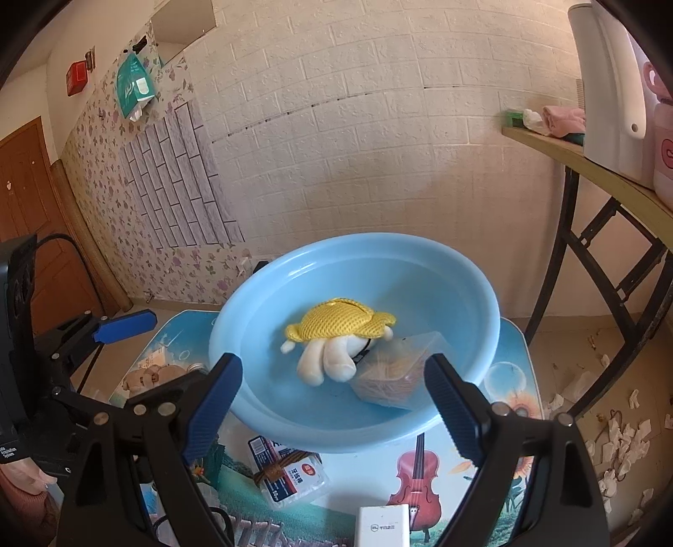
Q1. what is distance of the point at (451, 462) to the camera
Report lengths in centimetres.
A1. I'd estimate 16.2 centimetres.

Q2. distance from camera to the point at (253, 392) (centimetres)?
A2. I'd estimate 18.8 centimetres.

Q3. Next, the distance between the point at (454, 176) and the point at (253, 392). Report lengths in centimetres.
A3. Straight line: 66.5 centimetres.

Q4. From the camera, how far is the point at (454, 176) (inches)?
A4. I'd estimate 23.1 inches.

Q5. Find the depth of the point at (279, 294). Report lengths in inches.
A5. It's 11.9 inches away.

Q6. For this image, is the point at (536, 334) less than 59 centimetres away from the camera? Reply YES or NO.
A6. NO.

